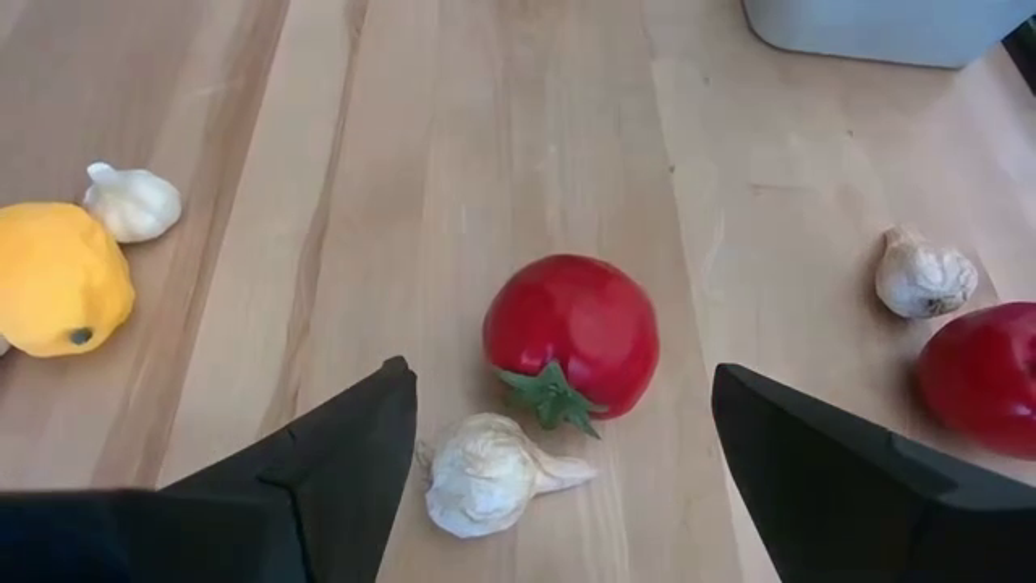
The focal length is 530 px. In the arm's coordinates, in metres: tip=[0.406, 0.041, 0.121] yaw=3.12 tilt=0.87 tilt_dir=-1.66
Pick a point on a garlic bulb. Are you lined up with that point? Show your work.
Garlic bulb: at (483, 473)
Going straight down, the gripper lands at: (528, 470)
Error right in the picture ≈ -0.016 m
Error up in the picture ≈ -0.003 m
Picture right, in the arm's axes = (cos(yaw), sin(yaw)) = (cos(3.12), sin(3.12)) = (-1.000, 0.022)
Picture up, in the arm's axes = (-sin(yaw), cos(yaw)) = (-0.022, -1.000)
Move = error right × picture right + error up × picture up = -0.016 × (-1.000, 0.022) + (-0.003) × (-0.022, -1.000) = (0.016, 0.003) m
New position = tip + move = (0.406, 0.041) + (0.016, 0.003) = (0.422, 0.044) m
Distance to move = √(0.016² + 0.003²) = 0.016 m
Lined up (within 0.02 m)? 0.016 < 0.02, so yes
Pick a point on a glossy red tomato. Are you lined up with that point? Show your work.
Glossy red tomato: at (572, 337)
Going straight down, the gripper lands at: (528, 470)
Error right in the picture ≈ 0.013 m
Error up in the picture ≈ 0.040 m
Picture right, in the arm's axes = (cos(yaw), sin(yaw)) = (cos(3.12), sin(3.12)) = (-1.000, 0.022)
Picture up, in the arm's axes = (-sin(yaw), cos(yaw)) = (-0.022, -1.000)
Move = error right × picture right + error up × picture up = 0.013 × (-1.000, 0.022) + 0.040 × (-0.022, -1.000) = (-0.014, -0.040) m
New position = tip + move = (0.406, 0.041) + (-0.014, -0.040) = (0.392, 0.001) m
Distance to move = √((-0.014)² + (-0.040)²) = 0.042 m
Lined up (within 0.02 m)? 0.042 ≥ 0.02, so no
